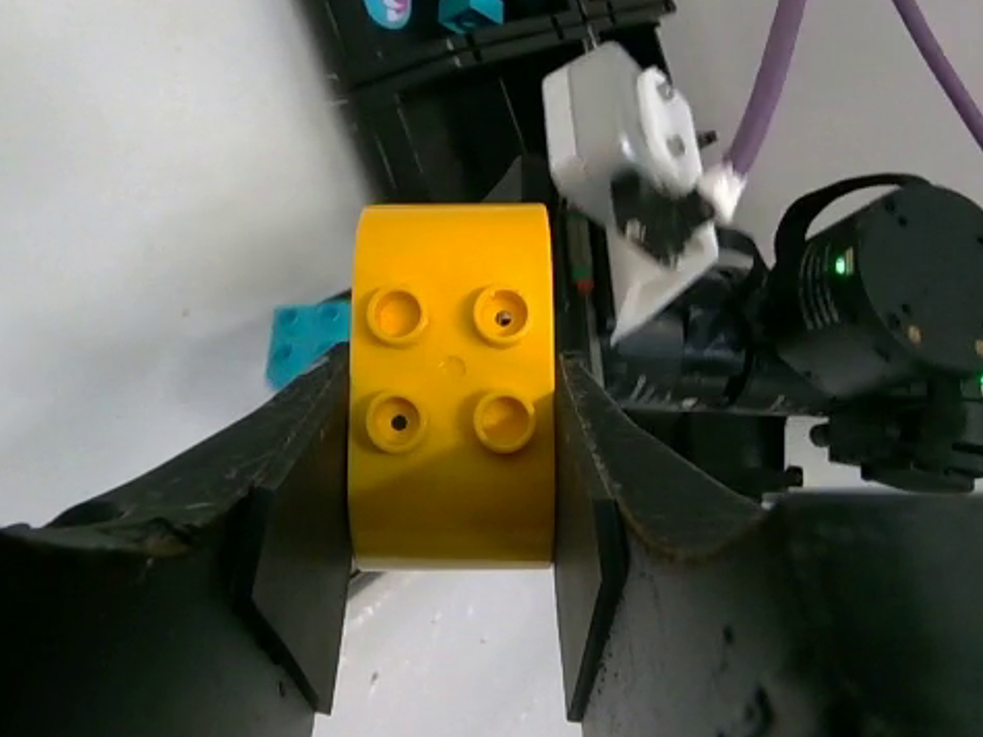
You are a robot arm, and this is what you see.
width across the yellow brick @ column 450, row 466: 3.2 cm
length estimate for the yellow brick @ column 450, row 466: 5.8 cm
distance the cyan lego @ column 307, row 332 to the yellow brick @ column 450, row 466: 19.5 cm
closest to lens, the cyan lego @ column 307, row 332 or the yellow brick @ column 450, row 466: the yellow brick
